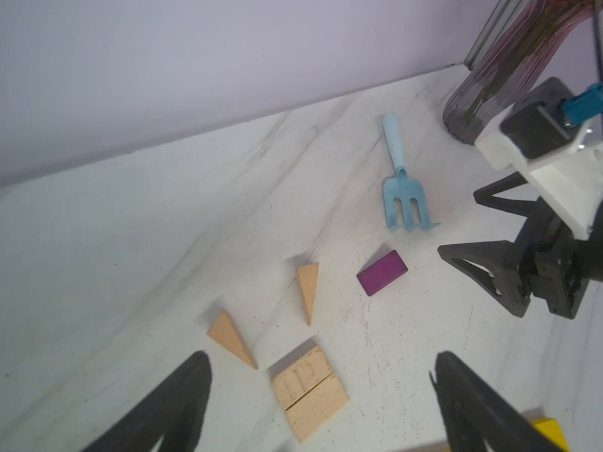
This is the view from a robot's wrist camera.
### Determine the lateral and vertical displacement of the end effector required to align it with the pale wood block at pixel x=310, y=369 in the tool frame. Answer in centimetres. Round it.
left by 2, then down by 16

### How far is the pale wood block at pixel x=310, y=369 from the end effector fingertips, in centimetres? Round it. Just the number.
19

